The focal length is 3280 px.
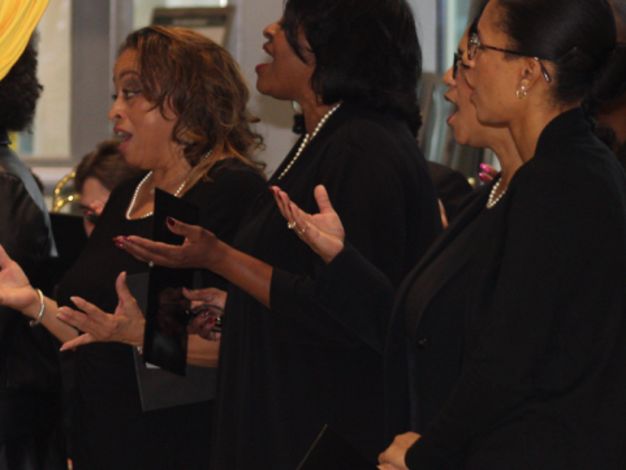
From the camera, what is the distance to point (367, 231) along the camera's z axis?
566cm

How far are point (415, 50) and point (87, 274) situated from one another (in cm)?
82

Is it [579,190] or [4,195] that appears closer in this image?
[579,190]

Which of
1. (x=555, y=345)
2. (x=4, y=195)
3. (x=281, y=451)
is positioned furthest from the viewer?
(x=4, y=195)

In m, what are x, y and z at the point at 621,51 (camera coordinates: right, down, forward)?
(0.55, -0.32, 5.79)

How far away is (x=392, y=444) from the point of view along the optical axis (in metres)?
5.08

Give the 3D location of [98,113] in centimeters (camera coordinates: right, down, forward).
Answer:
(-127, -72, 1939)

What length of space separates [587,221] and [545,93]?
1.05 feet

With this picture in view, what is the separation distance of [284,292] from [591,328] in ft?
3.15

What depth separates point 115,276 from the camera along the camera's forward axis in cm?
636

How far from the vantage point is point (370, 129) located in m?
5.76

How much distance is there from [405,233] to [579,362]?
3.71 feet

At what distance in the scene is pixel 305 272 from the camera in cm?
578

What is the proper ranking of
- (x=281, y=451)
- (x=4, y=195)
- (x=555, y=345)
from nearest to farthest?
(x=555, y=345)
(x=281, y=451)
(x=4, y=195)

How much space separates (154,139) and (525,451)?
1.92 m

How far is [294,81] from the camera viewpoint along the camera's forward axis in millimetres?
5937

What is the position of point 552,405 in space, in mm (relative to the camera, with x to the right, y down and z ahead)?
(340, 242, 4654)

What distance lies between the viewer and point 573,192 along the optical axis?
15.5 feet

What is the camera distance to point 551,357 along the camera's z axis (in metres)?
4.65

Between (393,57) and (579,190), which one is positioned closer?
(579,190)

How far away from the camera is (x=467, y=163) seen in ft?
40.2

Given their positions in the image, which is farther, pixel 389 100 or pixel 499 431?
pixel 389 100

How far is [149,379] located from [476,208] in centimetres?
120
